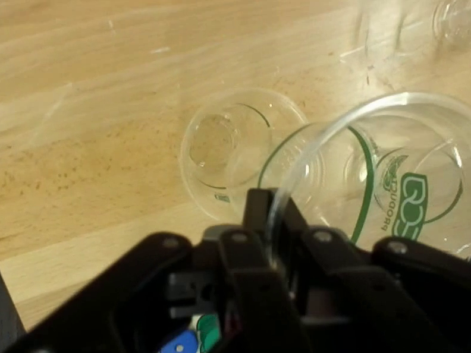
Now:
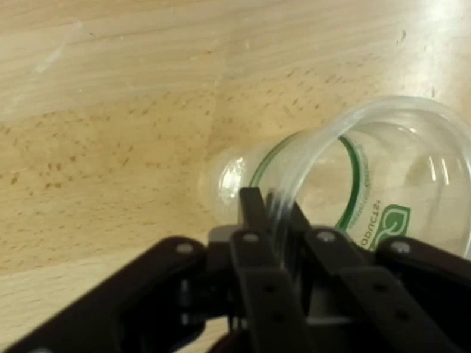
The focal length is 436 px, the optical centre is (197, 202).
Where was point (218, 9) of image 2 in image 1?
[157, 66]
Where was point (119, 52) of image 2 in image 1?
[97, 99]
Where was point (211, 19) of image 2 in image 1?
[154, 73]
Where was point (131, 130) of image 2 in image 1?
[109, 147]
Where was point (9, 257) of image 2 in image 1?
[38, 237]
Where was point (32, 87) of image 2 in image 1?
[44, 126]
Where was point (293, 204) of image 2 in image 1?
on the gripper
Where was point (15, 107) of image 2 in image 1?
[34, 140]
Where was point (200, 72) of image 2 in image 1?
[150, 106]
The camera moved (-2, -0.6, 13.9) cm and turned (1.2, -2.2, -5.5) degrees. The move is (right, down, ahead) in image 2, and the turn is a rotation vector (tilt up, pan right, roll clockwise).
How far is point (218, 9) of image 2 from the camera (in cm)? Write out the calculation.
Match in image 1: (157, 66)
Lens distortion: small
Corrected for the turn = (157, 66) rotated by (-1.2, 2.2, 5.5) degrees = (187, 74)
Disparity in y = 74 - 9 = 65 px
Pixels from centre = 74 - 202 = -128 px
Depth = (focal length * move down - pixels from centre * move ahead) / disparity = (436 * (-0.6) - (-128) * 13.9) / 65 = (-261.6 - (-1779.2)) / 65 = 1517.6 / 65 = 23.3 cm
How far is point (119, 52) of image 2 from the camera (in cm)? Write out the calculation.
Match in image 1: (97, 99)
Lens distortion: small
Corrected for the turn = (97, 99) rotated by (-1.2, 2.2, 5.5) degrees = (125, 101)
Disparity in y = 101 - 52 = 49 px
Pixels from centre = 101 - 202 = -101 px
Depth = (focal length * move down - pixels from centre * move ahead) / disparity = (436 * (-0.6) - (-101) * 13.9) / 49 = (-261.6 - (-1403.9)) / 49 = 1142.3 / 49 = 23.3 cm
